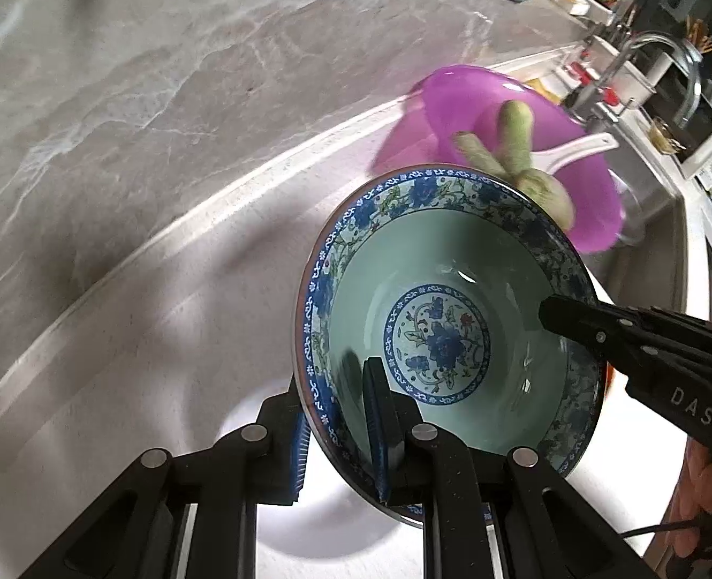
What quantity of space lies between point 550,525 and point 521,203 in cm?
15.7

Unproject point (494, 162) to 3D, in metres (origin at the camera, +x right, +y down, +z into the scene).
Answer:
(0.144, -0.131, 0.301)

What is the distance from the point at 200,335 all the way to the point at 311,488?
0.477 ft

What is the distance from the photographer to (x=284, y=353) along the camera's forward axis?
0.242 metres

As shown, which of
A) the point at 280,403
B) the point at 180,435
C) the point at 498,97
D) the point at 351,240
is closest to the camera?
the point at 280,403

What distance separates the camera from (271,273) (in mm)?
257

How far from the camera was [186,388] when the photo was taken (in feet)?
0.710

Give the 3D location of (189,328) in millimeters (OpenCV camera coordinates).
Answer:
(-128, 30, 229)

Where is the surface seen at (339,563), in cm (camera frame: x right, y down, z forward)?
(-1.1, 22.2, 19.8)

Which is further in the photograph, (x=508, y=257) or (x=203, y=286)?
(x=203, y=286)

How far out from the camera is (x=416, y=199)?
154mm

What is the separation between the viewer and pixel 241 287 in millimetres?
249

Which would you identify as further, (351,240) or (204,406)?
(204,406)

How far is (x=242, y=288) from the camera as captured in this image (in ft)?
0.817

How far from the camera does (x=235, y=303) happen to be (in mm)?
244

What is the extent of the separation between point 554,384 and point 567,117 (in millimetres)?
364

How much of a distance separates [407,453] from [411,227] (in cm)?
11.4

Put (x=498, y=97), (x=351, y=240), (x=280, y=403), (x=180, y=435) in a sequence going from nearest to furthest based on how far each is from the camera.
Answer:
(x=280, y=403), (x=351, y=240), (x=180, y=435), (x=498, y=97)

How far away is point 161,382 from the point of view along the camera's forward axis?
21.2 cm

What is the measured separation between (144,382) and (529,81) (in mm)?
780

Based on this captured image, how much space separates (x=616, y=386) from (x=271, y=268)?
42.6 centimetres

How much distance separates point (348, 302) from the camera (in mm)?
149

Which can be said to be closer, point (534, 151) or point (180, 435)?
point (180, 435)
